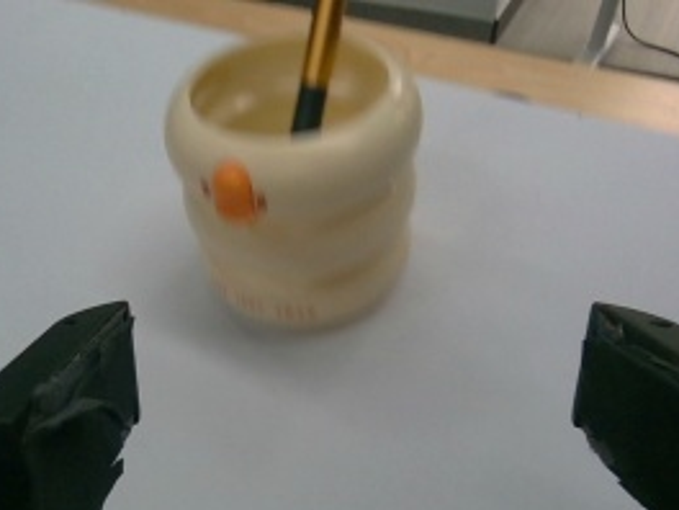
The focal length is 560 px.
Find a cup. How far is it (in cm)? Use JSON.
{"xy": [299, 209], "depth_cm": 19.7}
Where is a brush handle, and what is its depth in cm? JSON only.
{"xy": [317, 63], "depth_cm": 22.1}
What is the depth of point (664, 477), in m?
0.075
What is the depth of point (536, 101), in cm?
39.8
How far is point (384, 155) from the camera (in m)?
0.199
